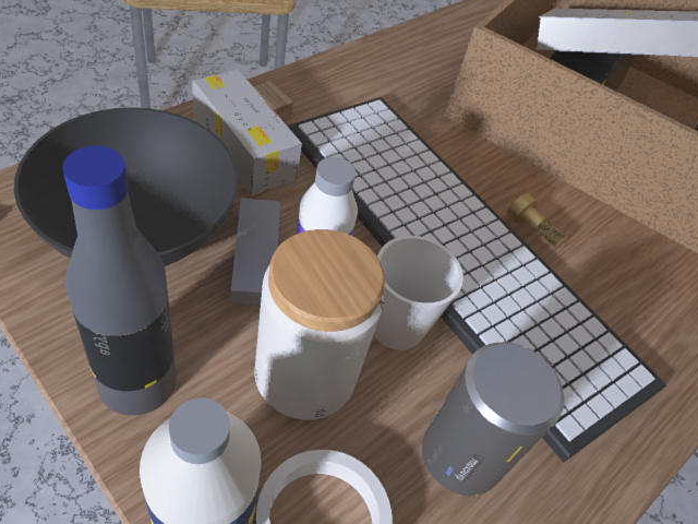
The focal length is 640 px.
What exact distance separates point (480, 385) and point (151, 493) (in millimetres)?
206

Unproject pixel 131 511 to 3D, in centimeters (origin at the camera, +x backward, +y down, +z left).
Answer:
(-44.4, 17.3, 15.1)

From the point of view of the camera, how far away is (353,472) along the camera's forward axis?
1.519 feet

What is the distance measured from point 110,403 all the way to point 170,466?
0.554ft

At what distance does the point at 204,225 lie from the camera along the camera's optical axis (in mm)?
590

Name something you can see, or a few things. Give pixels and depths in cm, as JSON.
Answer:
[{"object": "bottle", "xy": [201, 467], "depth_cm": 32.7}, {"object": "jar", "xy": [316, 321], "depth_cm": 39.9}, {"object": "bolt", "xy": [534, 219], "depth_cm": 66.1}, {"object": "block", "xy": [254, 248], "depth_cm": 58.1}]

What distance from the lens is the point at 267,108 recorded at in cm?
65.4

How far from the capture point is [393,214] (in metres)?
0.64

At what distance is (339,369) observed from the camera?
44.6 cm

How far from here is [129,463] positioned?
1.521ft

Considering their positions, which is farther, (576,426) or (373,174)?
(373,174)

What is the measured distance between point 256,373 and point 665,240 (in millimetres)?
474

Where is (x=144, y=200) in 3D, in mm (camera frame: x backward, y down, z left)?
(-615, -59, 197)

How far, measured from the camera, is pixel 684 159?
64.5cm

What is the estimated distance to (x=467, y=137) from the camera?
0.76m

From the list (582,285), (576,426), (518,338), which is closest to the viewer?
(576,426)

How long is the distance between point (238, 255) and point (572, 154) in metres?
0.39
